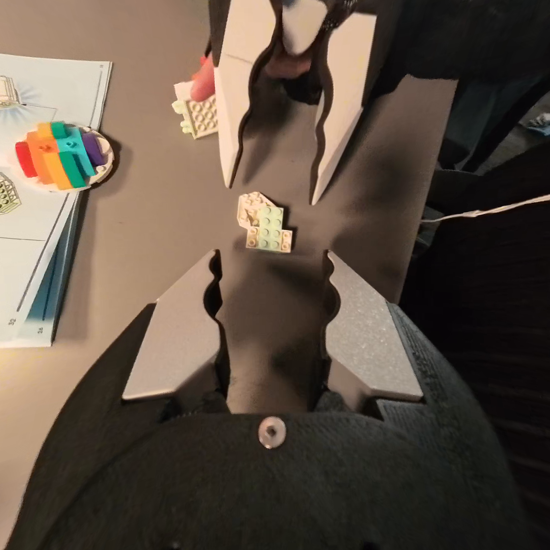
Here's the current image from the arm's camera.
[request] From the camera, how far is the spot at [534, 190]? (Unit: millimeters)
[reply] 159
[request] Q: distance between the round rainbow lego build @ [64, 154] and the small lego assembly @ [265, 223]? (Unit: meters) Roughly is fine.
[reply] 0.15
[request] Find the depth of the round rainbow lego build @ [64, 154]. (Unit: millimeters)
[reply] 162
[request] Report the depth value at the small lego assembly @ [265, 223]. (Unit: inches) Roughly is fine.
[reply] 7
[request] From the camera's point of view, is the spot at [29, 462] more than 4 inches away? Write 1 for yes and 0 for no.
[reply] 1
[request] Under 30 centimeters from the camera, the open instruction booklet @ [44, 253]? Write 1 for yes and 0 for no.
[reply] 1
